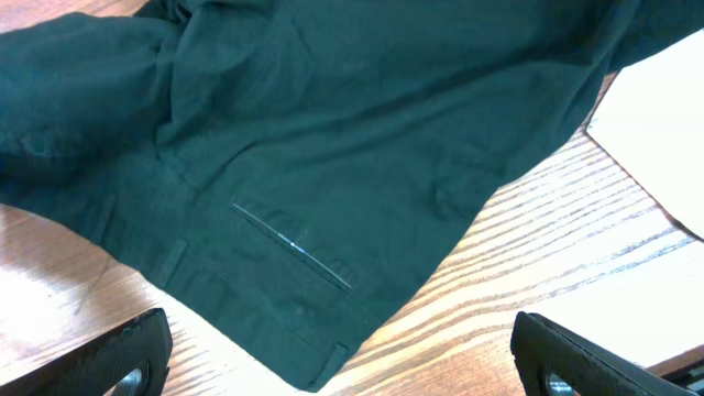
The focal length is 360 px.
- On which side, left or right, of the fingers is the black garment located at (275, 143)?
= left
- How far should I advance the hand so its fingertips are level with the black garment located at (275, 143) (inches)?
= 9.3
